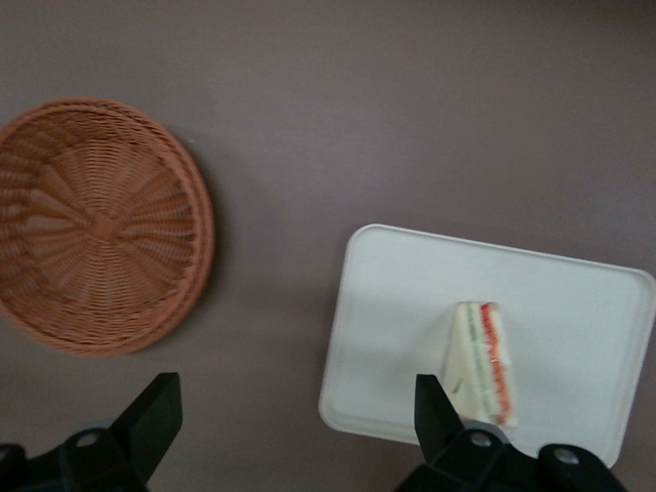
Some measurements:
Camera distance of the tray at column 401, row 309 (cm)? No need to be exact. Leave out the unit.
50
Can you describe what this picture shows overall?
A round woven basket sits empty on the left, and a pale rectangular tray on the right holds a wedge-shaped item that looks like a sandwich. Two black gripper fingers reach in from the bottom edge. Everything rests on a plain greyish-brown surface.
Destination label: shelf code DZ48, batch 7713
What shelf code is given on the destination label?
DZ48
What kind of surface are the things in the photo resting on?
A plain, greyish-brown flat surface
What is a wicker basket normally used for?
Holding or carrying things
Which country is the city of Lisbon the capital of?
Lisbon is the capital of Portugal.
